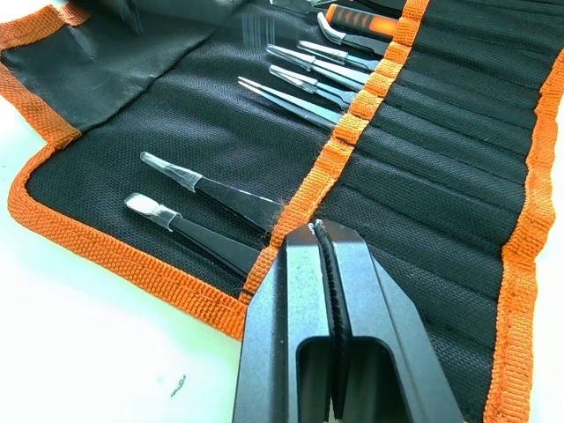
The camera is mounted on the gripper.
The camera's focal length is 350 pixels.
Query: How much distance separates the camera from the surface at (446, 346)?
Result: Maybe 0.090 meters.
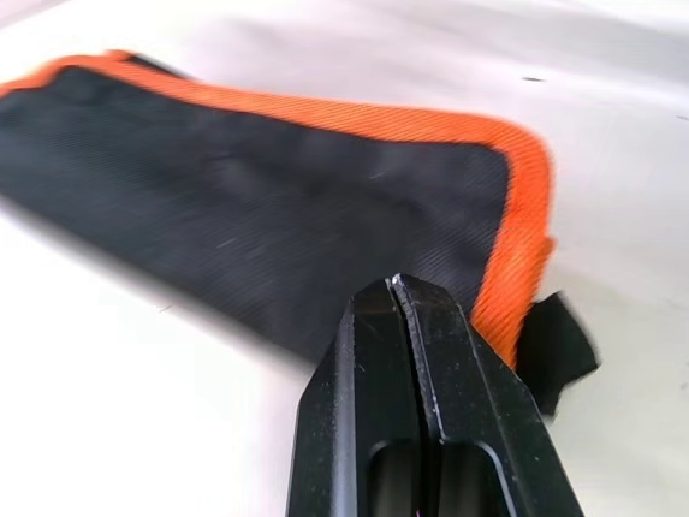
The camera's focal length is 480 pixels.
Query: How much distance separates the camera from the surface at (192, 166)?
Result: Maybe 0.150 meters.
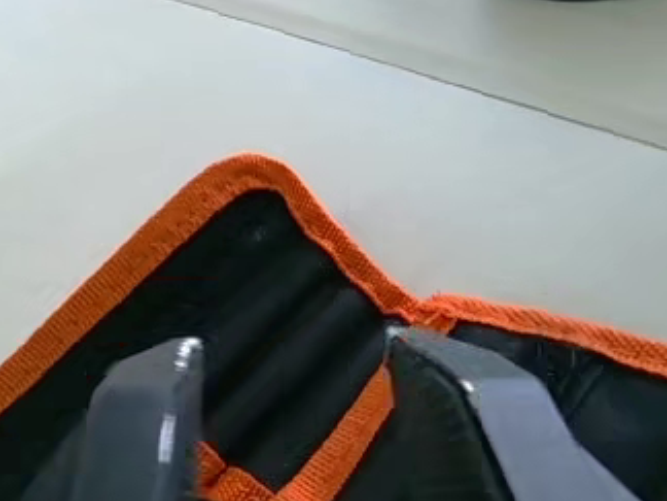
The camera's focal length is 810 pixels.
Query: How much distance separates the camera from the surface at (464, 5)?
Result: Maybe 0.304 meters.
